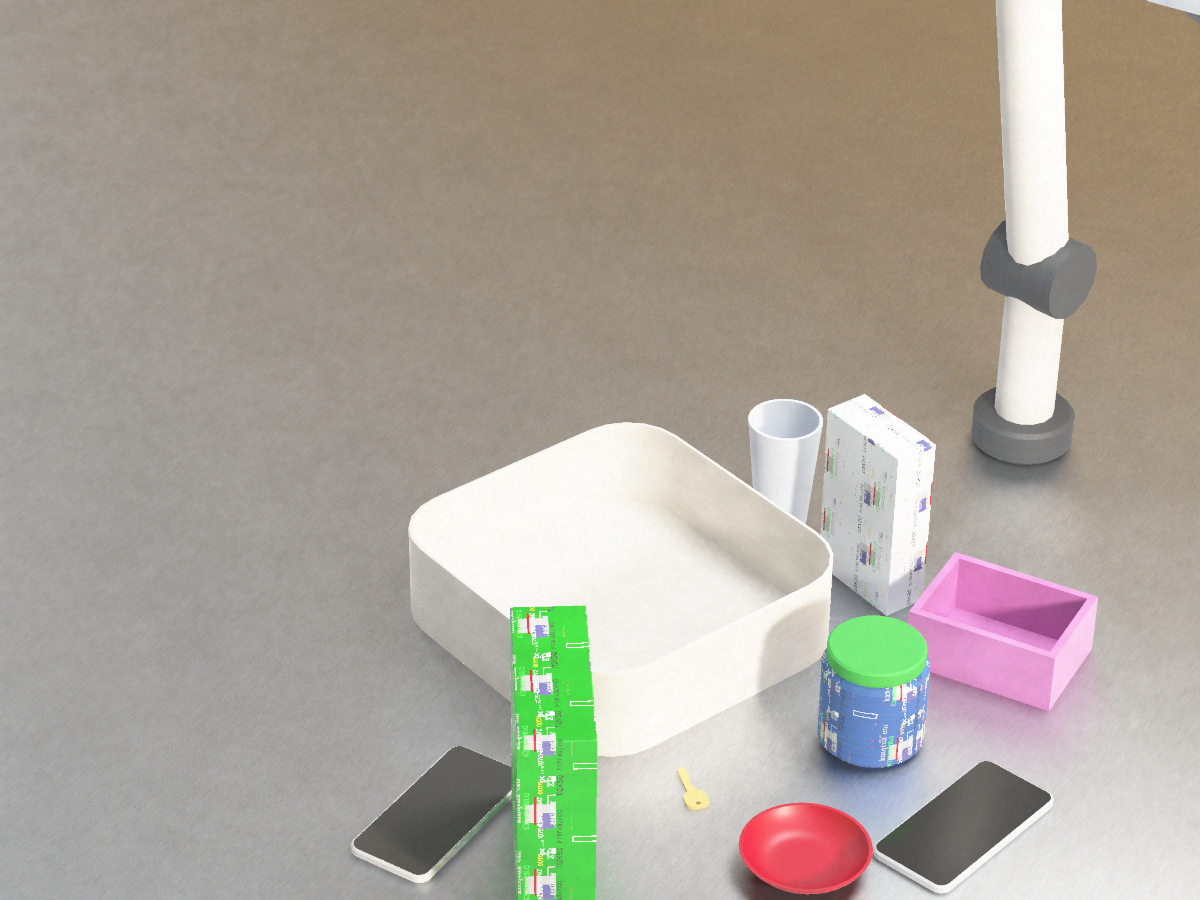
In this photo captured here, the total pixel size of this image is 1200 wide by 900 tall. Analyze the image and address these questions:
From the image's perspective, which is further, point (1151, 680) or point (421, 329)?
point (421, 329)

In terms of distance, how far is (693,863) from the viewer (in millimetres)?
2551

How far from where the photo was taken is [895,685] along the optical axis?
2.602 meters

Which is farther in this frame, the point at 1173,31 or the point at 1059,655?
the point at 1173,31

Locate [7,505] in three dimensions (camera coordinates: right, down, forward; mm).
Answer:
(-548, 51, 2952)

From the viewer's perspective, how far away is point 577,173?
11.416 feet

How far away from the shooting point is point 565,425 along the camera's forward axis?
307.1 cm

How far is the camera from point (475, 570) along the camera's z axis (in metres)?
2.870

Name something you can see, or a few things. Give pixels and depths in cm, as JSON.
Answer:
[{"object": "bin", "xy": [1004, 630], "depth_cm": 280.4}, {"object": "cup", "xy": [785, 452], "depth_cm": 286.3}]

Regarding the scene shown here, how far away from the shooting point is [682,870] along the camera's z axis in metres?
2.544

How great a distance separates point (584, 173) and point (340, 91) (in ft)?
1.098

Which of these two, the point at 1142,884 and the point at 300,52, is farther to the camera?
the point at 300,52

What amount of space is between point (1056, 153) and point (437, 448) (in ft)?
2.132

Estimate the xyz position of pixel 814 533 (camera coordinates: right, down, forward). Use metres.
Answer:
(0.187, 0.073, 2.776)

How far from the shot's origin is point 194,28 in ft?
12.333

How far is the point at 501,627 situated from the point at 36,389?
0.667 meters

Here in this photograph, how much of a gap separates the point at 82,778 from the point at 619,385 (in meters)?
0.748

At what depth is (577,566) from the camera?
2876 mm
